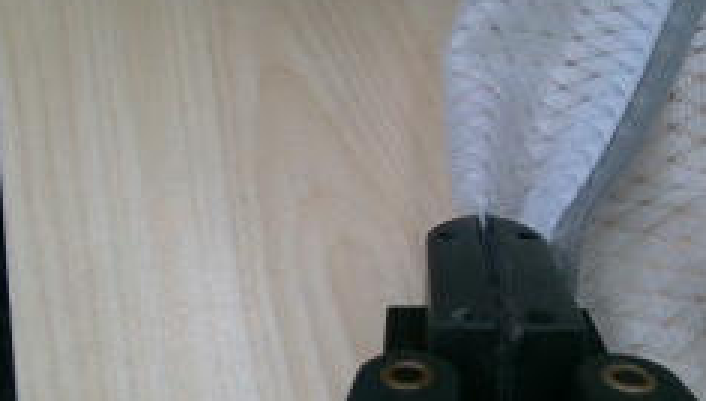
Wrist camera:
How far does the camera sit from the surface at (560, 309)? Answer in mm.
Maybe 76 millimetres.
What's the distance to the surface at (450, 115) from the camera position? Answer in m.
It's 0.129 metres away.
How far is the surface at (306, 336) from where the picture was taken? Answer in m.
Somewhere near 0.129 metres.
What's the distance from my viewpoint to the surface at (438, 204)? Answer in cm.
Depth: 13.0 centimetres.
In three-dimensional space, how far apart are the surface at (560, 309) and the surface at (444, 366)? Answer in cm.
It's about 1.6 centimetres.
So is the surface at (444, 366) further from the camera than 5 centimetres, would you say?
Yes.
